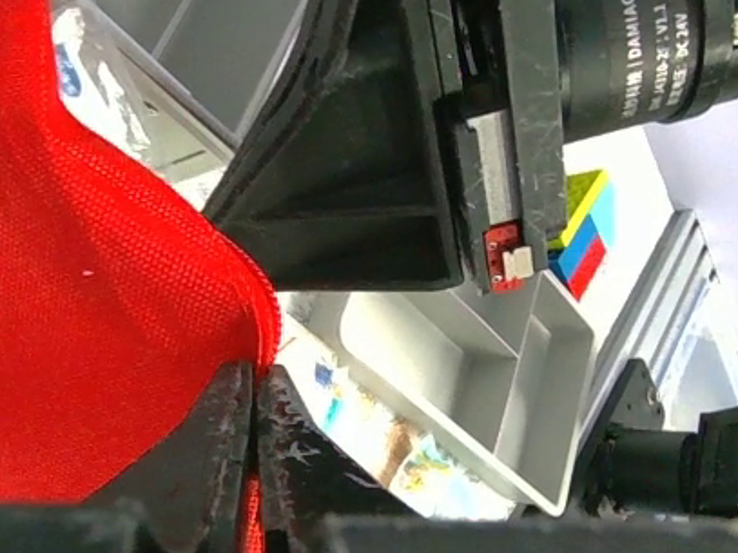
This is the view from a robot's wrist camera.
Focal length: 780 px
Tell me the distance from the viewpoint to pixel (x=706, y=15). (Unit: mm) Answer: 173 mm
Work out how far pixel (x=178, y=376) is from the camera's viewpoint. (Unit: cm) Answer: 15.2 cm
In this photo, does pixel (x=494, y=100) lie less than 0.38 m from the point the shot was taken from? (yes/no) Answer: yes
